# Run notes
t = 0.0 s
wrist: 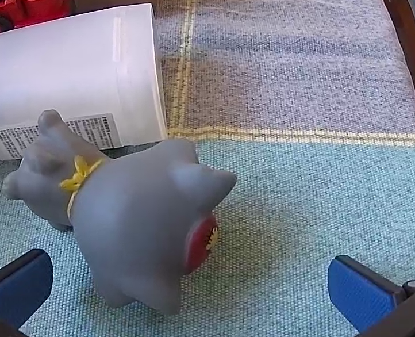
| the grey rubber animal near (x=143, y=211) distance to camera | 5 inches |
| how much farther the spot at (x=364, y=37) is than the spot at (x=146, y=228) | 4 inches |
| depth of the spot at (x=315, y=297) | 6 inches |
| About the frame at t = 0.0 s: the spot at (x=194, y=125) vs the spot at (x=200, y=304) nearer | the spot at (x=200, y=304) |
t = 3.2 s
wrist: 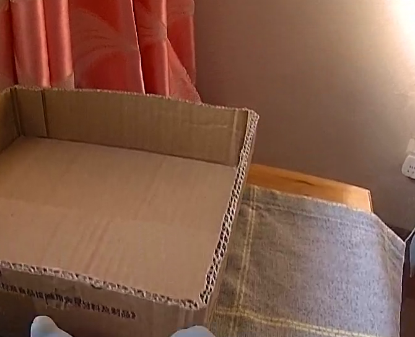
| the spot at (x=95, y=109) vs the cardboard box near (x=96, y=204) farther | the spot at (x=95, y=109) |
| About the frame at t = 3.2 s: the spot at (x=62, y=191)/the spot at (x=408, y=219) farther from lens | the spot at (x=408, y=219) |
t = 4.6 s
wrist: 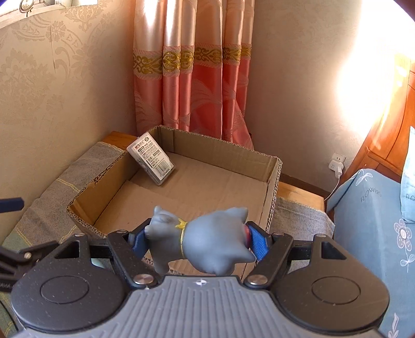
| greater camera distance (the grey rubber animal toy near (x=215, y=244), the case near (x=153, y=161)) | the case |
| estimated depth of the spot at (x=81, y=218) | 10 inches |
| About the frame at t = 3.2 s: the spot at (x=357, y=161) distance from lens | 47 inches |
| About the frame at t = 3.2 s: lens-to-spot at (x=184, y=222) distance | 15 inches |
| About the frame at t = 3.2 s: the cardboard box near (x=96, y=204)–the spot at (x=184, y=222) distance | 3 inches |
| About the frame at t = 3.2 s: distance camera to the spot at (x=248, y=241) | 15 inches |
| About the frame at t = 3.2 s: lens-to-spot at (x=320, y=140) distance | 46 inches |
